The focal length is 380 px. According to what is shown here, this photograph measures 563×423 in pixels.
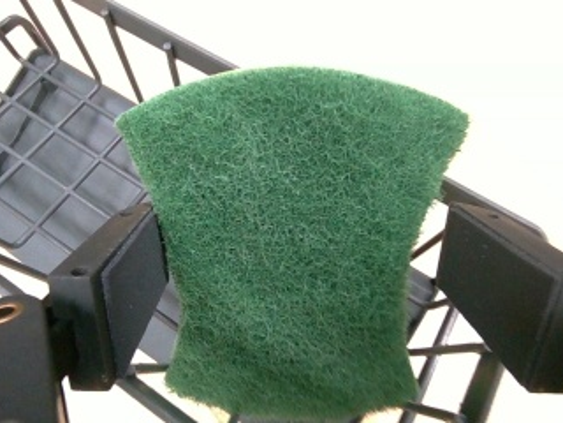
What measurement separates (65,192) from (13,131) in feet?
0.196

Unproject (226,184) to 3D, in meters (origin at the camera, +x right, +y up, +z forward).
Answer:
(-0.012, 0.006, 0.083)

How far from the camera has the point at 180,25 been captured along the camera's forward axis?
259mm

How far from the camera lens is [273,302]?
0.090m

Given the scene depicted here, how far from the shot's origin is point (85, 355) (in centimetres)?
6.4

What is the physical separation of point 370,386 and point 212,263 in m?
0.049

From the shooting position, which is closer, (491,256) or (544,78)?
(491,256)

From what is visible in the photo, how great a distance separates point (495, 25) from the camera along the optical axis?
0.915 feet

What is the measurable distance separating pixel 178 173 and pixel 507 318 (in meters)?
0.074

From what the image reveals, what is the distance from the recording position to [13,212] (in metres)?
0.154

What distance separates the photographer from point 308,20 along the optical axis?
0.269m

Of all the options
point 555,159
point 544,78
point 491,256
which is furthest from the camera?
point 544,78

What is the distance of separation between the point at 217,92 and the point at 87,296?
0.151 feet

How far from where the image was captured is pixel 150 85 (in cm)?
24.0

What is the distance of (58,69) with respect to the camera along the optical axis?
7.63 inches

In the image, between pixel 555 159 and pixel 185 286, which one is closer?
pixel 185 286

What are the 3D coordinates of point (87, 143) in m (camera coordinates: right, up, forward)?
(-0.096, 0.033, 0.185)

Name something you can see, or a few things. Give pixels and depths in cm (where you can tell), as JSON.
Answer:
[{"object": "green scouring sponge", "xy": [287, 238], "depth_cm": 8.6}, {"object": "black wire rack", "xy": [32, 166]}]
